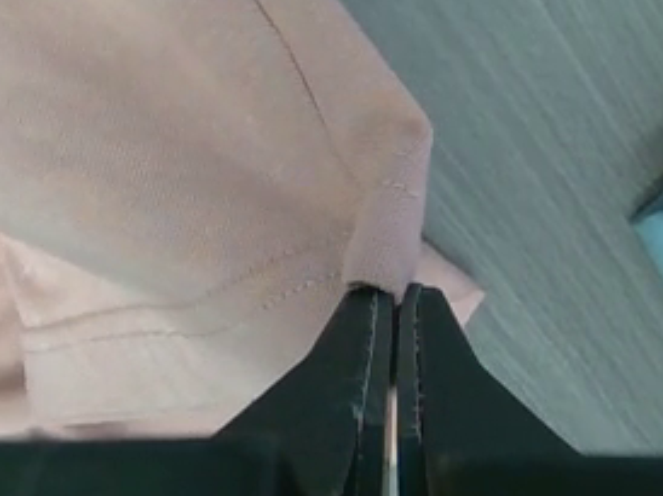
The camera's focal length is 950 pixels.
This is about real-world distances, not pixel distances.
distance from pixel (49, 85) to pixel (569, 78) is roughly 19.3 cm
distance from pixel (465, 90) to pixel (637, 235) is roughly 10.1 cm
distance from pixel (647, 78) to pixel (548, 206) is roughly 6.5 cm
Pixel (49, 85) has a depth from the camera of 26.9 cm.
